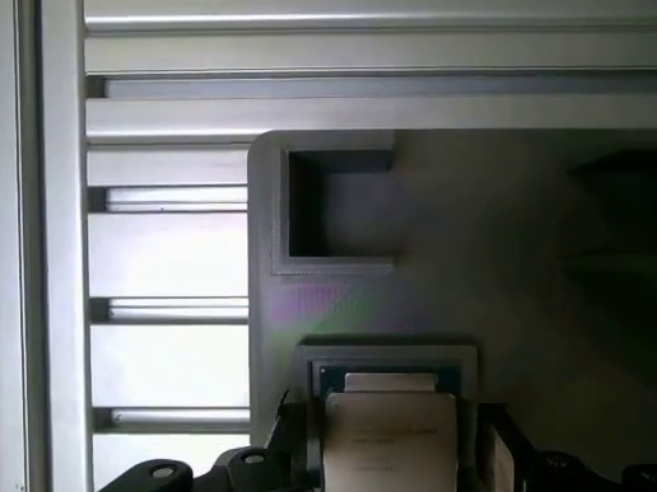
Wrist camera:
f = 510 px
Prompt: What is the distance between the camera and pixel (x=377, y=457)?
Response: about 0.160 metres

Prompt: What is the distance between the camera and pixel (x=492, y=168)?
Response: about 0.168 metres

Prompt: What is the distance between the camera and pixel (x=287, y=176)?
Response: about 0.134 metres

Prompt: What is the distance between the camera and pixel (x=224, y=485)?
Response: about 0.104 metres

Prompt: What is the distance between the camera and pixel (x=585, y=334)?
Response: about 0.165 metres

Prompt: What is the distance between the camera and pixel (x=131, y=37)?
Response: about 0.183 metres

